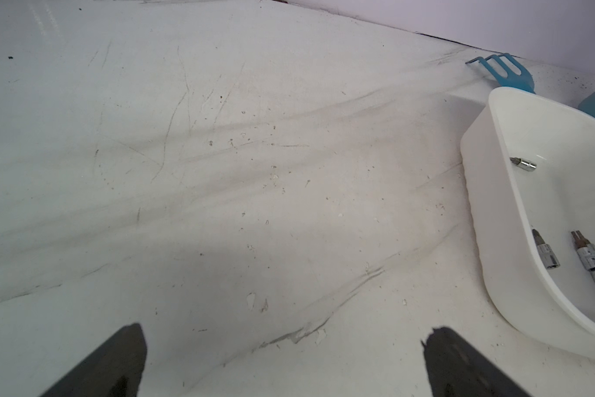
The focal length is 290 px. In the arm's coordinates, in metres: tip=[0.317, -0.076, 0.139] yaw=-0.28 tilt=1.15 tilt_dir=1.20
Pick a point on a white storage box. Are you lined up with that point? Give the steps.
White storage box: pixel (588, 190)
Going straight down, the gripper lands at: (250, 384)
Gap right in the image ≈ 0.365 m
Gap up in the image ≈ 0.176 m
Image right, in the arm's axes = (cos(yaw), sin(yaw)) = (cos(-0.28), sin(-0.28)) = (0.961, -0.276)
Image up, in the arm's axes = (-sin(yaw), cos(yaw)) = (0.276, 0.961)
Move = gap right × image right + gap up × image up = 0.365 × (0.961, -0.276) + 0.176 × (0.276, 0.961) = (0.399, 0.068) m
Goal = tip + move = (0.317, -0.076) + (0.399, 0.068) = (0.716, -0.008) m
Length of the move = √(0.399² + 0.068²) = 0.405 m
Lined up (within 0.02 m)? 0.405 ≥ 0.02, so no
